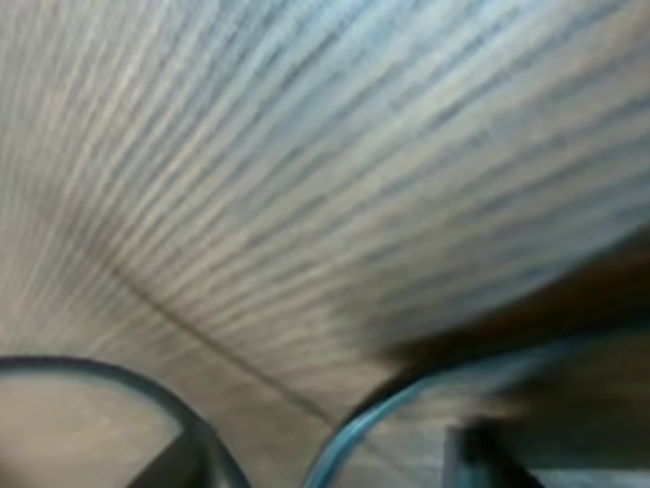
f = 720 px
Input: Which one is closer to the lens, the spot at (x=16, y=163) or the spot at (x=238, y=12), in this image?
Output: The spot at (x=238, y=12)
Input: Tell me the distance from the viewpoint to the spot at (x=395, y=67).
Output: Approx. 6.4 centimetres
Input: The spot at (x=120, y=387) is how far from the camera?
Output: Approx. 20.3 centimetres
